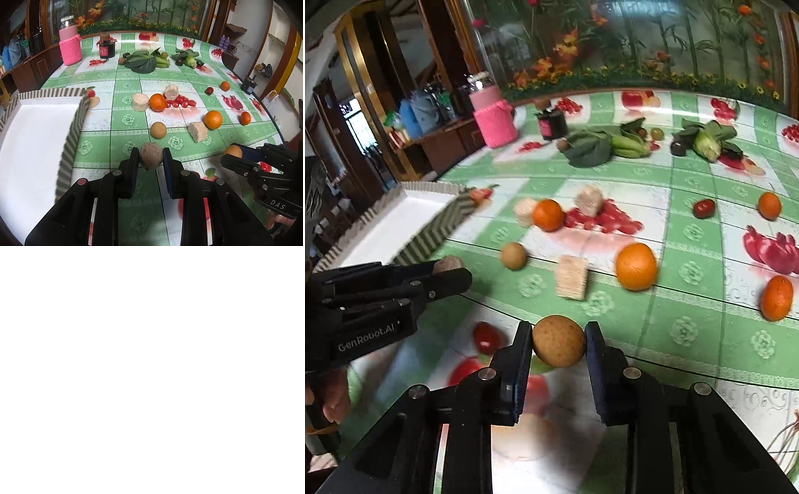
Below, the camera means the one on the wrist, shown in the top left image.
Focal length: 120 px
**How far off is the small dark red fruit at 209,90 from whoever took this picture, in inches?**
The camera is 10.3 in from the small dark red fruit at 209,90.

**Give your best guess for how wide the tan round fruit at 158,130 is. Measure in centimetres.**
The tan round fruit at 158,130: about 2.4 cm.

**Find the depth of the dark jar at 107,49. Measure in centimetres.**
Roughly 31.5 cm.

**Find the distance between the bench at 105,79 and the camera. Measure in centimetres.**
Around 25.6 cm.

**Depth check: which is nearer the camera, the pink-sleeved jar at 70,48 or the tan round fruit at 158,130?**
The tan round fruit is closest.

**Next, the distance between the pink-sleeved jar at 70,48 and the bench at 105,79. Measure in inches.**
Approximately 8.5 in.

